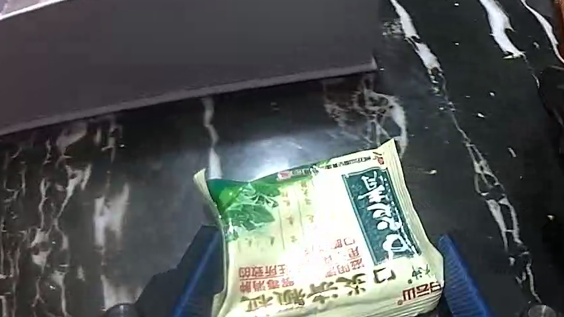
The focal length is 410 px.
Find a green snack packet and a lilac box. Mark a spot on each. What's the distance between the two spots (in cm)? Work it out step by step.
Green snack packet: at (328, 250), depth ≈ 11.3 cm
Lilac box: at (140, 39), depth ≈ 13.1 cm
Offset across the image ≈ 9.5 cm
Depth offset = 13.1 - 11.3 = 1.8 cm
Total distance = √(offset across the image² + depth offset²) = √(9.5² + 1.8²) = 9.7 cm
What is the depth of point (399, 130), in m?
0.156
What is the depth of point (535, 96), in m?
0.172
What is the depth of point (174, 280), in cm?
8.8
